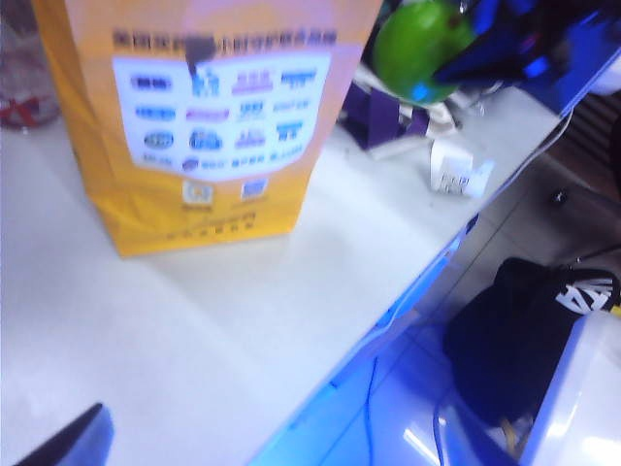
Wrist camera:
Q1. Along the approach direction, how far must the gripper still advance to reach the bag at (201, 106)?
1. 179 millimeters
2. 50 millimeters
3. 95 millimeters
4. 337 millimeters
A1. 1. 179 millimeters

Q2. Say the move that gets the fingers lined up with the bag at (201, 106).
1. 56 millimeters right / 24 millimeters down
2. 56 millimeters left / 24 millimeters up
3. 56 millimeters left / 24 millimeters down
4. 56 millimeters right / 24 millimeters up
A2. 2. 56 millimeters left / 24 millimeters up

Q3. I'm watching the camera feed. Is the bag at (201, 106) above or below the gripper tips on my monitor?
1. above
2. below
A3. 1. above

